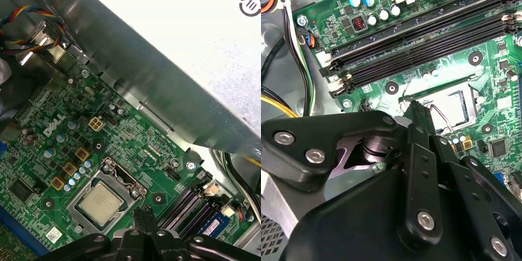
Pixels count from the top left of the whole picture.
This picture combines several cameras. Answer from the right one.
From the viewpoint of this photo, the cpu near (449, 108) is 196 mm away.
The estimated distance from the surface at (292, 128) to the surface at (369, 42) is 90 mm.
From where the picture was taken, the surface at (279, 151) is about 69 mm away.
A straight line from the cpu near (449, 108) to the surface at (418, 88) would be 34 mm long.
